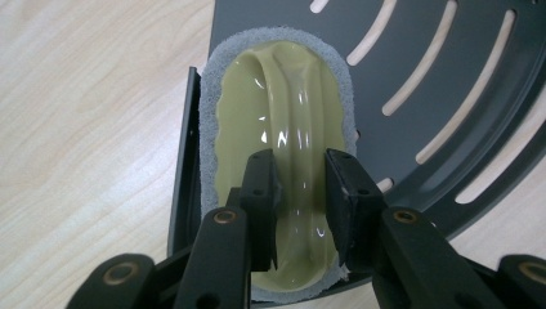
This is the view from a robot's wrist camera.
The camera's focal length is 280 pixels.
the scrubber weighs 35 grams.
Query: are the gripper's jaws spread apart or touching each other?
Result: they're spread apart, with the scrubber's handle between them.
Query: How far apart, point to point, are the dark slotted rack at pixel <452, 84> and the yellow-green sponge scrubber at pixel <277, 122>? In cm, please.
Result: around 14.9 centimeters
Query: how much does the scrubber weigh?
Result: 35 grams
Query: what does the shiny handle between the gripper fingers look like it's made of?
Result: it looks like it's made of glossy plastic.
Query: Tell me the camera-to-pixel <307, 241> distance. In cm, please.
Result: around 10.8 centimeters
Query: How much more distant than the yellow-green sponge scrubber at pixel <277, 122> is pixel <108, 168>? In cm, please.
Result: around 7.4 centimeters
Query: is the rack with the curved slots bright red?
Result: no, it's dark grey
